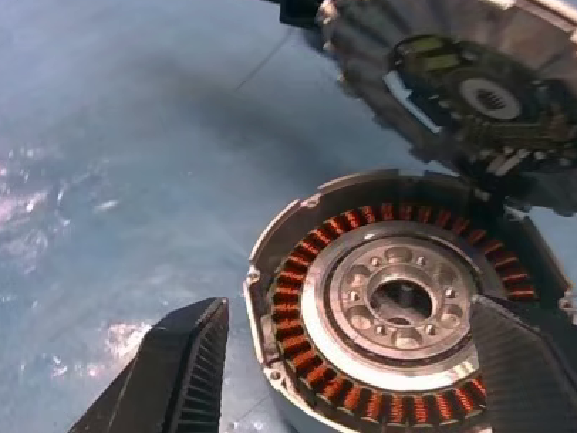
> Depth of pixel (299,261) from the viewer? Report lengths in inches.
7.0 inches
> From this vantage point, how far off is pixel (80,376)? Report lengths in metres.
0.184 metres
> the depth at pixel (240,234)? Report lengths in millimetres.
221 millimetres
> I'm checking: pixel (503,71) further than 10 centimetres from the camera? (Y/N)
Y
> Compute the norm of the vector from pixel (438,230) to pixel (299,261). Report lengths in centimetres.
4.6 centimetres
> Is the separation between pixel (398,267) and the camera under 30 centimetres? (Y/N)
Y
